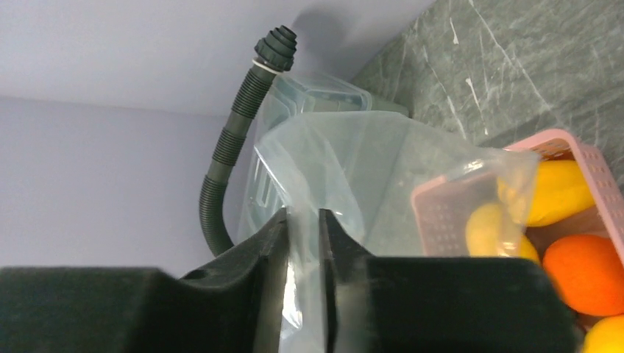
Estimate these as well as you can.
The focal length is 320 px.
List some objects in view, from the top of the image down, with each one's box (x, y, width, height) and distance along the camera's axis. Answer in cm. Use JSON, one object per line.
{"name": "dark green corrugated hose", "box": [199, 26, 98, 231], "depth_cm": 50.8}
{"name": "clear plastic container", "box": [237, 73, 171, 168], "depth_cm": 50.8}
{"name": "yellow fruit", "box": [497, 160, 98, 67], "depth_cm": 31.9}
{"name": "orange fruit", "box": [542, 234, 82, 82], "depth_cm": 29.1}

